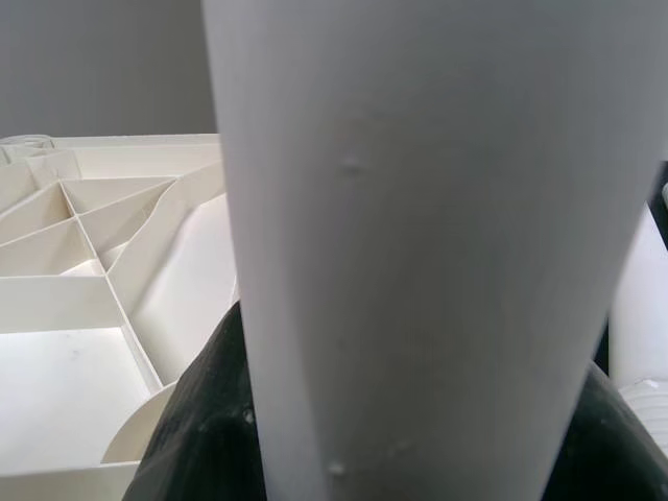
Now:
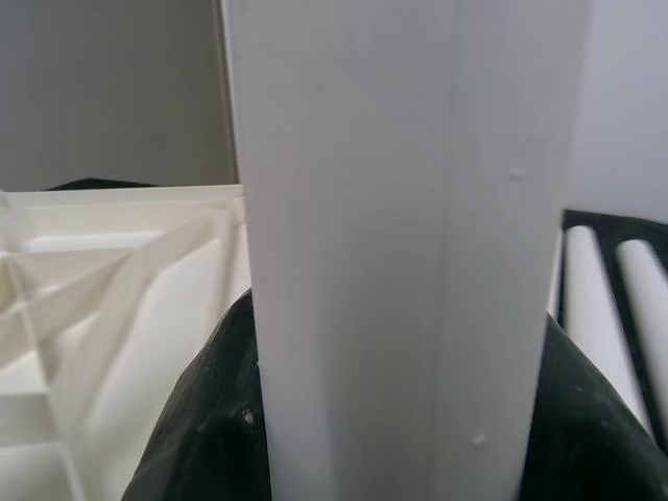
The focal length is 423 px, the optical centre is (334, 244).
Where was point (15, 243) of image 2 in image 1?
[62, 174]
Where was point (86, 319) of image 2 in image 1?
[134, 232]
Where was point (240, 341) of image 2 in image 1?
on the gripper
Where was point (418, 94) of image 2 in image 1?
out of view
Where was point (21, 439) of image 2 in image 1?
[86, 319]
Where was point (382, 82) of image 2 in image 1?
out of view
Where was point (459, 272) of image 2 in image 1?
out of view
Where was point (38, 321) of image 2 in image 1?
[91, 231]
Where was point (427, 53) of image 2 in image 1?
out of view
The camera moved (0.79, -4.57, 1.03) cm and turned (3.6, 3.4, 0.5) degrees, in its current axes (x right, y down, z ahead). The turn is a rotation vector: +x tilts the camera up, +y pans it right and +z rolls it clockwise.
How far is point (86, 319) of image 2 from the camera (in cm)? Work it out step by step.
Same point in image 1: (134, 232)
Lens distortion: small
Without the rotation = (134, 232) rotated by (-3.6, -3.4, -0.5) degrees = (102, 261)
Shift in y = 261 - 319 = -58 px
Pixels from centre = 261 - 244 = 17 px
Depth = (focal length * move down - pixels from centre * move ahead) / shift = (423 * (-4.57) - 17 * 1.03) / (-58) = (-1933.11 - 17.51) / (-58) = -1950.62 / (-58) = 33.6 cm
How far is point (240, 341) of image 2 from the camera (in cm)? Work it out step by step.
Same point in image 1: it moves with the camera, so can't triangulate
Depth: about 6.7 cm
